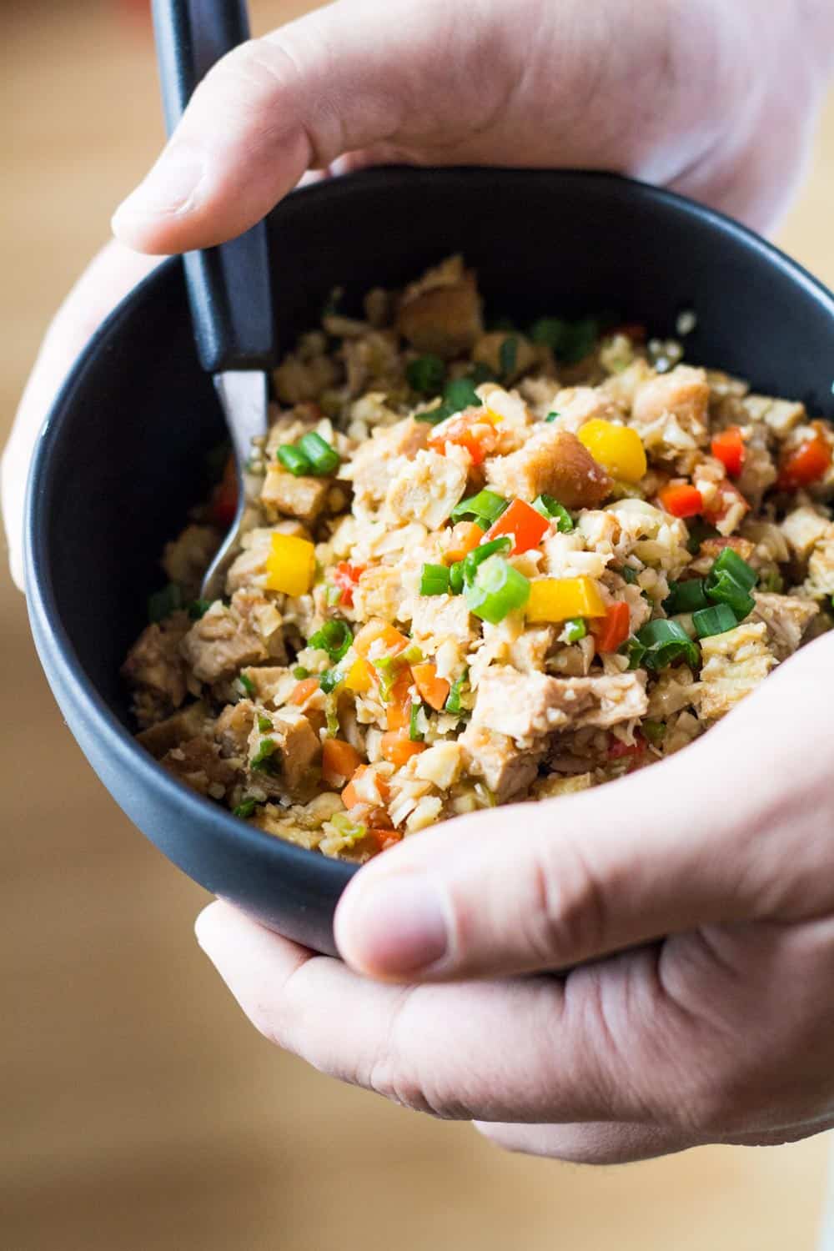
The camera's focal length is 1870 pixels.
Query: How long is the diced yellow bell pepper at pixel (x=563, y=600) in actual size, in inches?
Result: approximately 0.6 in
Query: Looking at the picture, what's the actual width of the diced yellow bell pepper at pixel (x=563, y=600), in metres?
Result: approximately 0.008 m
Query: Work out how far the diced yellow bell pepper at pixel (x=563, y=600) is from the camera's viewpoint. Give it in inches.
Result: approximately 13.7 in
